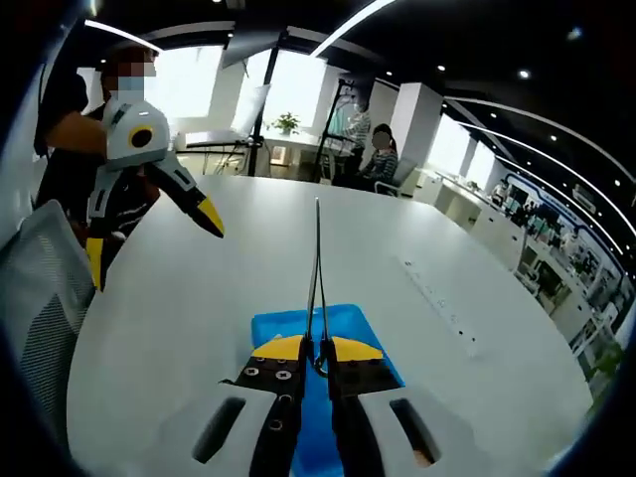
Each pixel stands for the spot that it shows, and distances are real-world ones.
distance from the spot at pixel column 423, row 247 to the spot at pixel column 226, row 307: 51.1 cm.
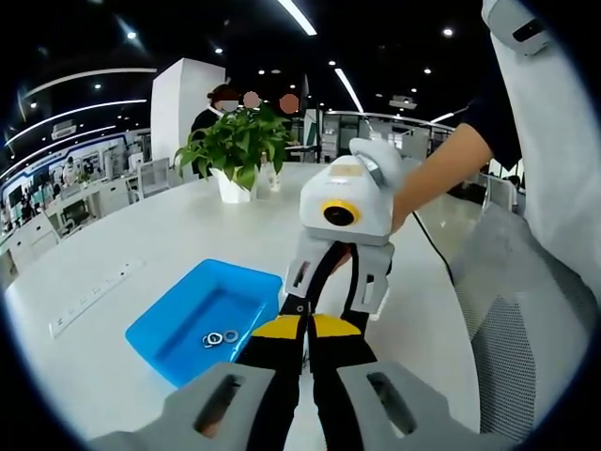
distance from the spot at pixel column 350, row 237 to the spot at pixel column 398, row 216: 8.4 cm.
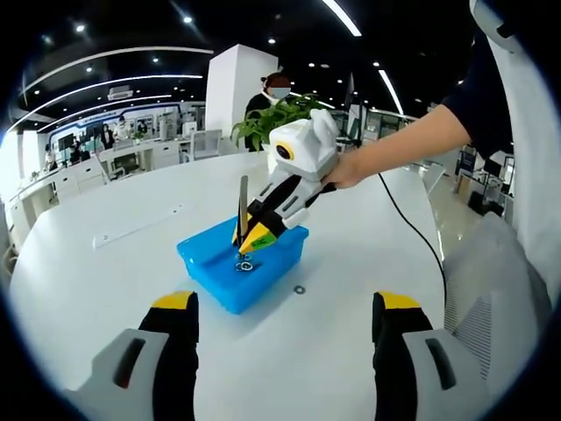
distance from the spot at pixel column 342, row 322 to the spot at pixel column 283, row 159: 21.8 cm.
